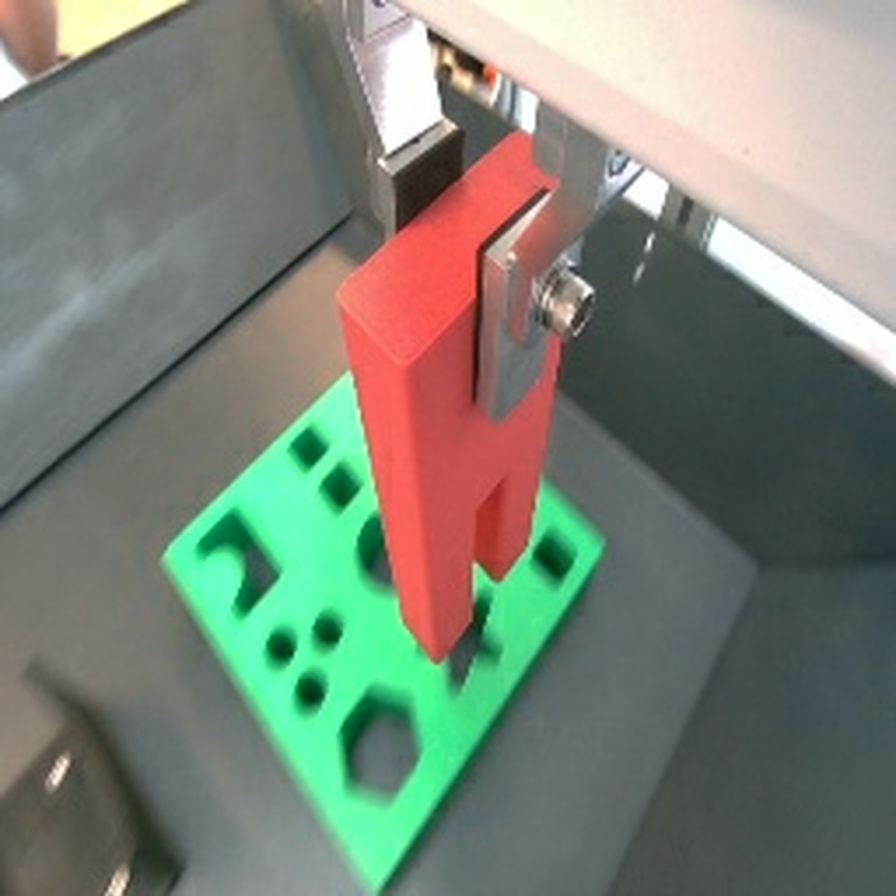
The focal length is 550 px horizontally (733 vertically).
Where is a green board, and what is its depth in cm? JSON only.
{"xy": [285, 575], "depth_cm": 38.9}
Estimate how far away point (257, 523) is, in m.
0.41
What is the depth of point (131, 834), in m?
0.30
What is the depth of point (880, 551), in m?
0.38
